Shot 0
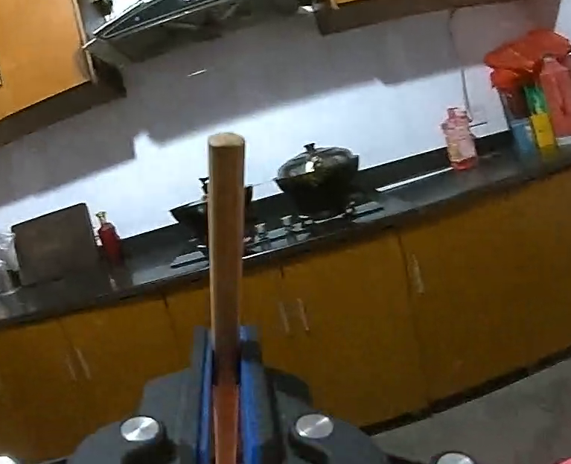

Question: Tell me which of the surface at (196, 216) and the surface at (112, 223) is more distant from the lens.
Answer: The surface at (112, 223).

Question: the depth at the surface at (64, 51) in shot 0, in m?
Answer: About 1.45 metres.

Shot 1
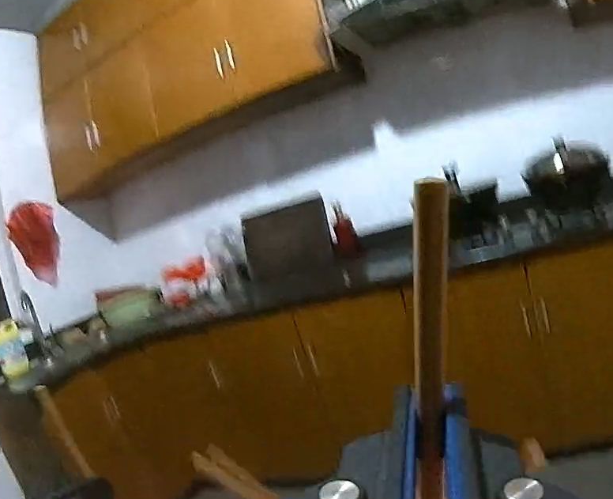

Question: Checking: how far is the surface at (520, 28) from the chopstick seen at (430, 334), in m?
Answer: About 1.98 metres.

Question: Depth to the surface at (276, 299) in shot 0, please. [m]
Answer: About 1.41 metres.

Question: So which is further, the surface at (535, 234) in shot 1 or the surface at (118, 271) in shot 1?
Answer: The surface at (118, 271) in shot 1.

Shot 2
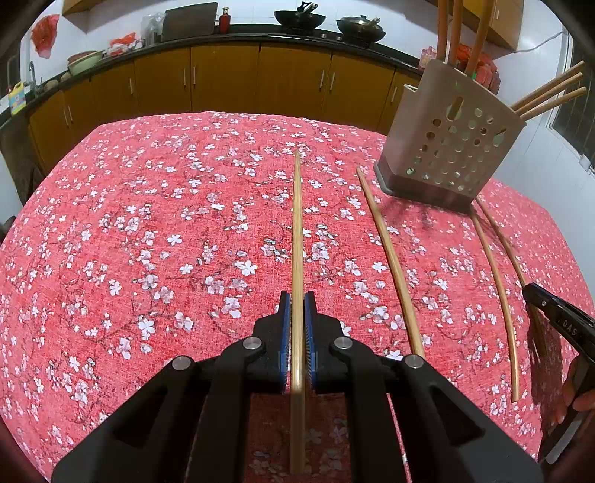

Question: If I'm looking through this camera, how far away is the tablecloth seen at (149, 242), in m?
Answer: About 0.14 metres.

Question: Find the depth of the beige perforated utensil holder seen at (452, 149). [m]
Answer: About 0.17 metres.

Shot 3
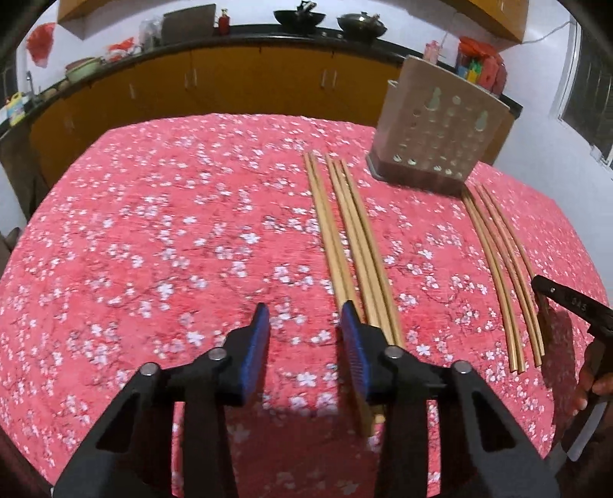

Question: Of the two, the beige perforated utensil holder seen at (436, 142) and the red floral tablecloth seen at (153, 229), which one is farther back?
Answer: The beige perforated utensil holder.

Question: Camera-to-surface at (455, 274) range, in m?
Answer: About 0.18 metres.

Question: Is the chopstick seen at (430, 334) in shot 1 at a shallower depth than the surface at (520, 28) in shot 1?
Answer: Yes.

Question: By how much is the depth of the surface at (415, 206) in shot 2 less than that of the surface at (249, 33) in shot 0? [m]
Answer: 1.62 metres.

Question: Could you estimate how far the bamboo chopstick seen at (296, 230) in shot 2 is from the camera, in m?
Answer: About 0.16 metres.

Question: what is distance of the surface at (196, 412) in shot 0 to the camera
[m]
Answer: About 0.08 metres.

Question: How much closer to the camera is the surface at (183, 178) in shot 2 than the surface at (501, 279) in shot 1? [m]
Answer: 1.12 metres.

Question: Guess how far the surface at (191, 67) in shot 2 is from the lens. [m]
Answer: About 0.87 metres.

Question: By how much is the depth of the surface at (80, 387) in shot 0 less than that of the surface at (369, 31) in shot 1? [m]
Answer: 0.23 metres.

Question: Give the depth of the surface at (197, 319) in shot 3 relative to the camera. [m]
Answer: About 0.13 metres.

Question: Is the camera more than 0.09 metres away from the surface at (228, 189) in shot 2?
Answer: Yes.

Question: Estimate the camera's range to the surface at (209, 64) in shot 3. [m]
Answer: About 0.88 metres.

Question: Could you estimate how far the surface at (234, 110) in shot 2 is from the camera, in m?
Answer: About 1.12 metres.

